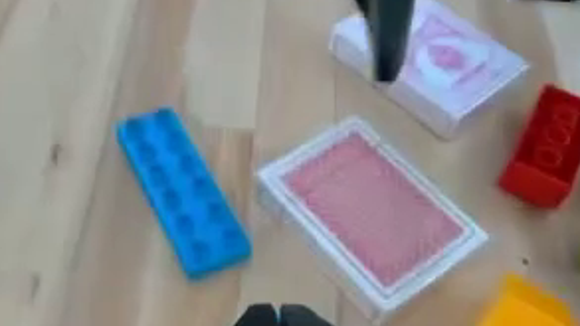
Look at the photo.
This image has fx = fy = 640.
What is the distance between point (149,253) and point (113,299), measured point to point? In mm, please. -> 28 mm
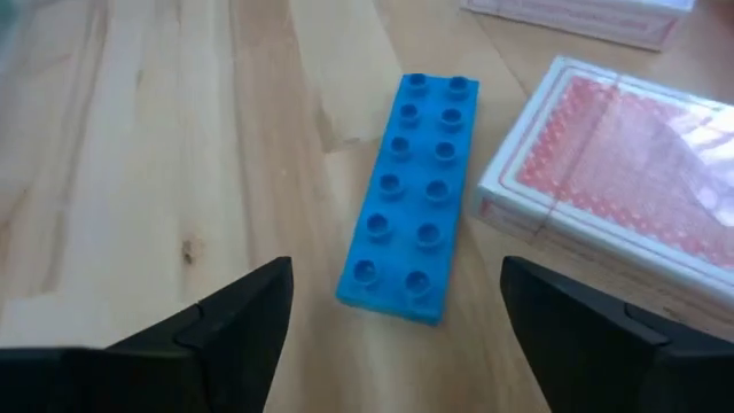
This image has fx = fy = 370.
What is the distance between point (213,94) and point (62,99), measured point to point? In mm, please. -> 89 mm
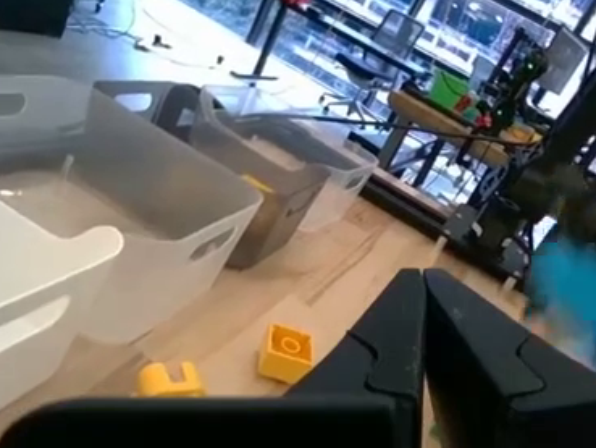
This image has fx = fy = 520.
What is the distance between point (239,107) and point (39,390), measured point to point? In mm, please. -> 493 mm
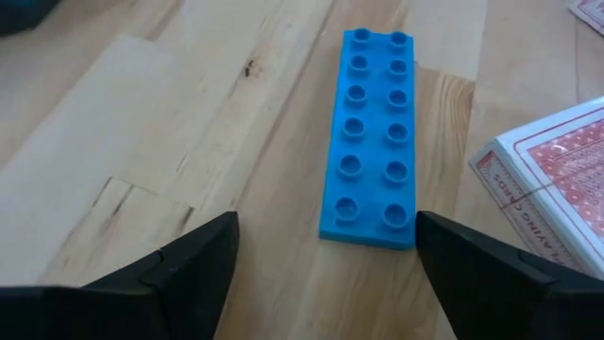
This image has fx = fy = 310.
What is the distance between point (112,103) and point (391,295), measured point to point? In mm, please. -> 141 mm
